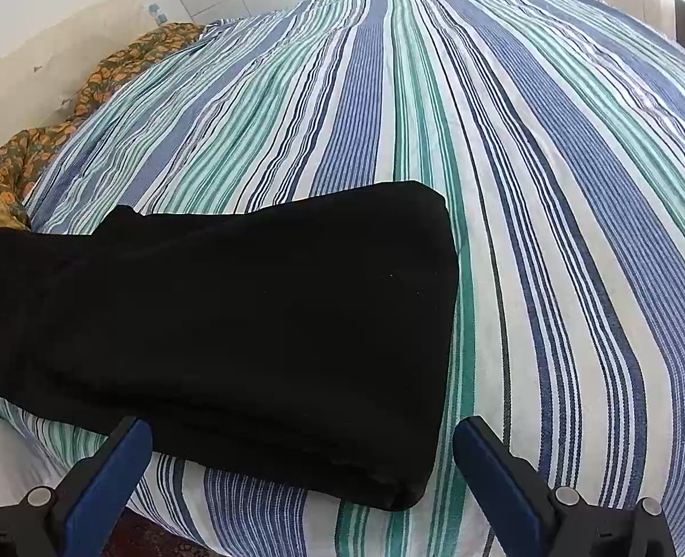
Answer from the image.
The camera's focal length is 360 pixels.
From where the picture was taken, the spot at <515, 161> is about 0.238 metres away.
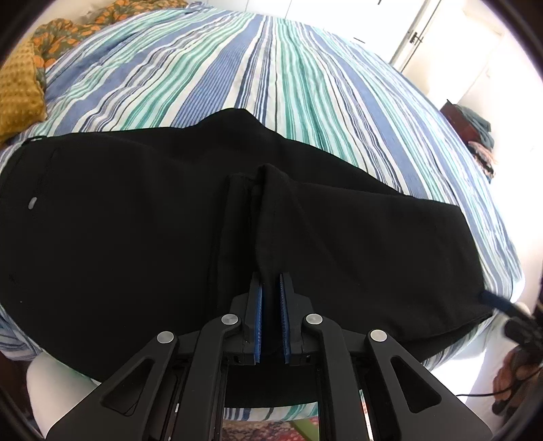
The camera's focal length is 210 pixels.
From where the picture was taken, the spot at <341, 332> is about 0.063 metres away.
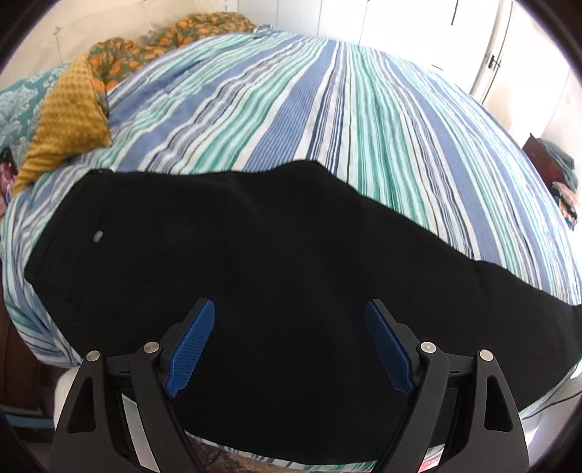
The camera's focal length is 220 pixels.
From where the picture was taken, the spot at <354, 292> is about 0.167 metres away.
